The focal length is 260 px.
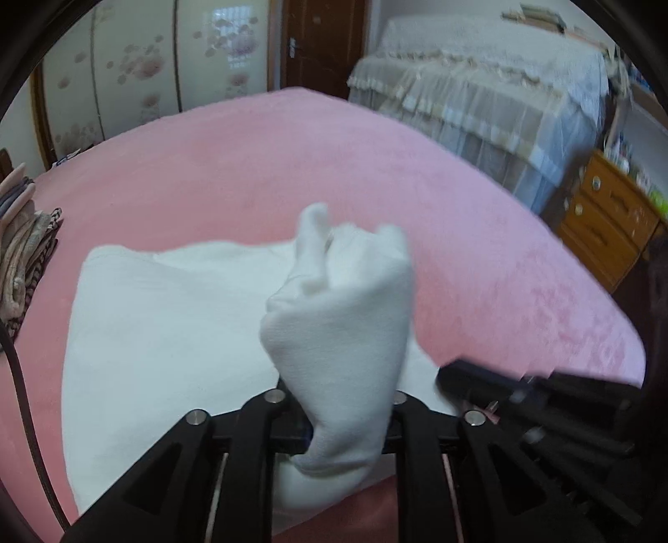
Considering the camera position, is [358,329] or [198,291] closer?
[358,329]

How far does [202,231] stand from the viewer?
0.830 ft

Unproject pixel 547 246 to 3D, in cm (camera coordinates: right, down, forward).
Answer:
(30.5, -5.2, 26.7)

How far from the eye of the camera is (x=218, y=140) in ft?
1.569

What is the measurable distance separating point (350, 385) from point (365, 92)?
1.820m

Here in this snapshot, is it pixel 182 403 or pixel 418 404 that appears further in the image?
pixel 182 403

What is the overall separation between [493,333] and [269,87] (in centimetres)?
211.5

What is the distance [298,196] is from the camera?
0.298 meters

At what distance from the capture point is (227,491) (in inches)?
1.57

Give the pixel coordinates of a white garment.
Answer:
[167, 334]

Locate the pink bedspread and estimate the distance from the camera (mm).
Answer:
[292, 167], 355 mm

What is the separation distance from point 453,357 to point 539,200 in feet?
3.102

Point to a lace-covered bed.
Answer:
(480, 84)

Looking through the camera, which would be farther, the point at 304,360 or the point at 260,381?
the point at 260,381

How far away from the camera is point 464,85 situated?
28.60 inches

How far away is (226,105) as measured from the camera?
2.822ft

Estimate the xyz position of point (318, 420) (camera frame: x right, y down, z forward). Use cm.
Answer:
(-0.4, 3.8, 6.5)

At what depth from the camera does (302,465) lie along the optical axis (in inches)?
2.52

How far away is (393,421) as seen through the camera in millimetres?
71

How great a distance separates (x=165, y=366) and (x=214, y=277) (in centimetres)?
7.7
